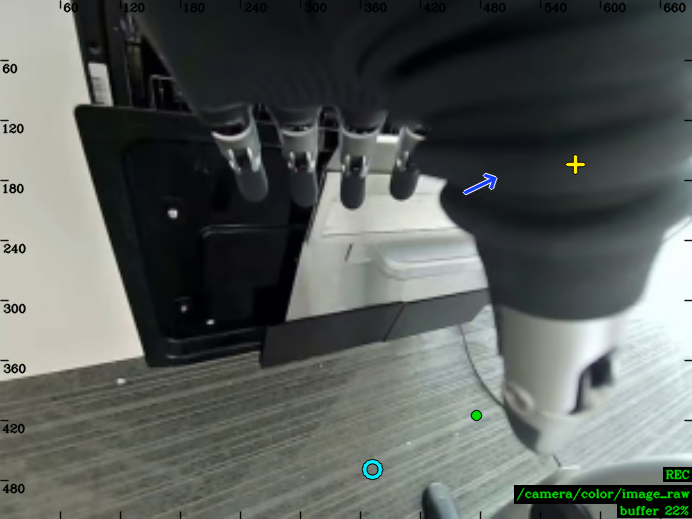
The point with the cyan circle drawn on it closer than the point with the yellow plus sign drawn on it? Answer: no
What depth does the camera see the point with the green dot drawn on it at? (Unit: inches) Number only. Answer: 32.7
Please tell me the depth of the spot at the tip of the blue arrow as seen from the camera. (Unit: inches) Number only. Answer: 2.4
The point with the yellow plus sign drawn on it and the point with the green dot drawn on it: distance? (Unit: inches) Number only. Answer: 35.3
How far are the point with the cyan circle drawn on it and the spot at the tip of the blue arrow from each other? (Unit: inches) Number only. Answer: 29.0
